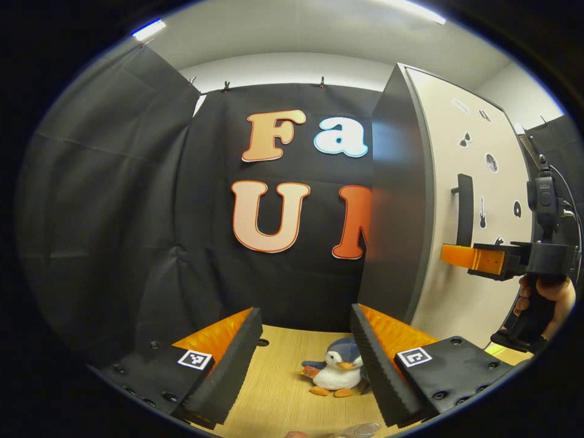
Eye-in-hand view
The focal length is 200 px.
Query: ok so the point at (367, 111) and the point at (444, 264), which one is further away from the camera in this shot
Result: The point at (367, 111)
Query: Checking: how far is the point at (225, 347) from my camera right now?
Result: 0.083 meters
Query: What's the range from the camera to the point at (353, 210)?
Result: 0.676 meters
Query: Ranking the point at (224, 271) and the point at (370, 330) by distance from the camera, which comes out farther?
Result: The point at (224, 271)
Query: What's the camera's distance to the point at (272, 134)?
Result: 0.777 meters
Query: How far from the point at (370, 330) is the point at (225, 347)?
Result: 0.090 meters
